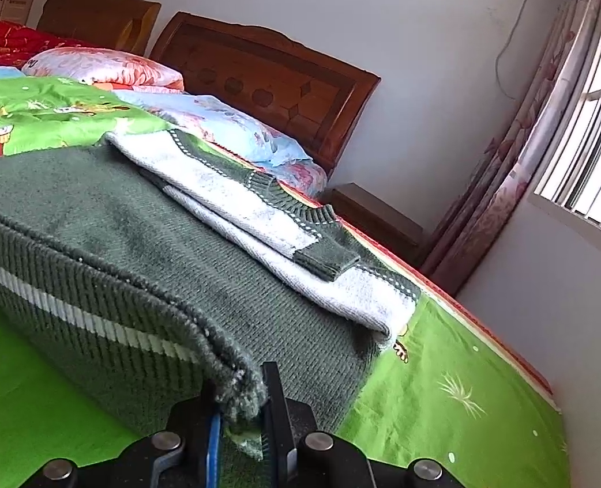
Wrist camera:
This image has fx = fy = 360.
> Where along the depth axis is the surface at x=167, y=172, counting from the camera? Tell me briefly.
0.34 metres from the camera.
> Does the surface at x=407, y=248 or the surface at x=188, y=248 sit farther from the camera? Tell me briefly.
The surface at x=407, y=248 sits farther back.
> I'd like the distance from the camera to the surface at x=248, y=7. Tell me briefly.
Somewhere near 1.82 metres.
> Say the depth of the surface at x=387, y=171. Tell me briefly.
1.78 metres.
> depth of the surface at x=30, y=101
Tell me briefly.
Approximately 0.46 metres.
